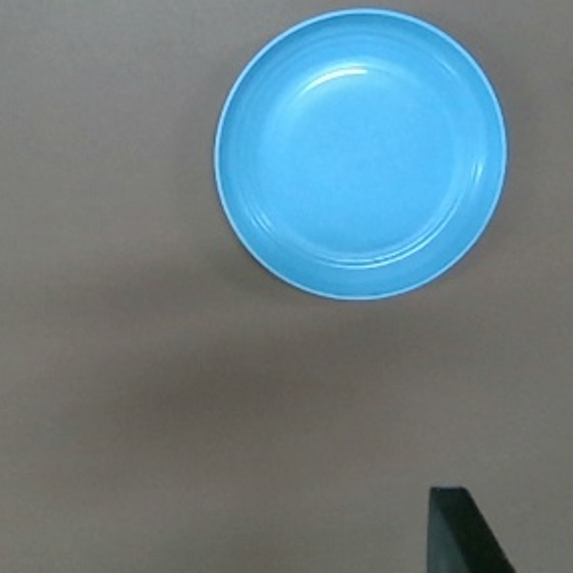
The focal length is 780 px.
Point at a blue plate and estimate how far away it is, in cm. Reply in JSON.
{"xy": [360, 152], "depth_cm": 54.0}
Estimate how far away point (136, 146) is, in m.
0.542
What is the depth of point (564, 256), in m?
0.562
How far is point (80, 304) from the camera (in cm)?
56.1
